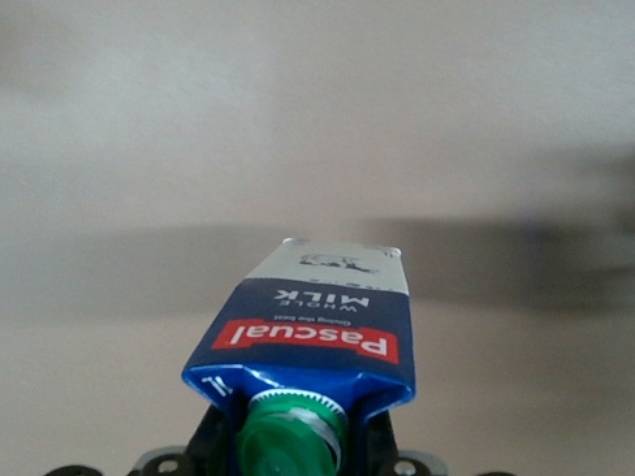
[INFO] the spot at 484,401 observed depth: 497 millimeters
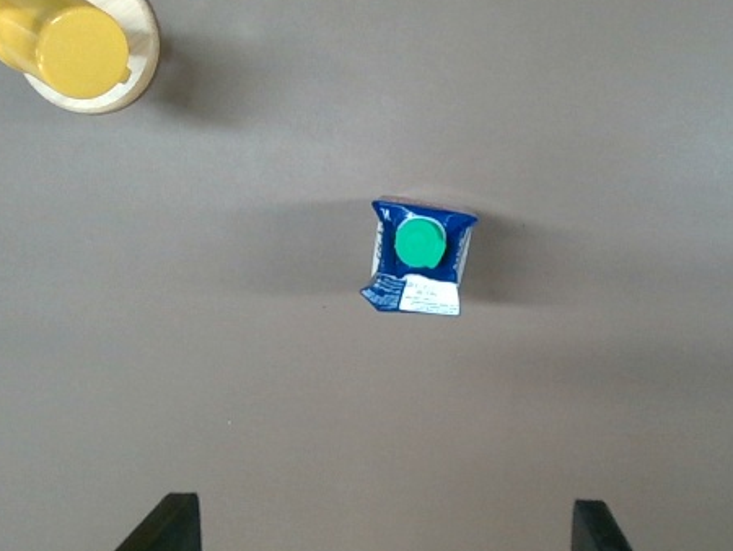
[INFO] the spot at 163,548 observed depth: 132 millimeters
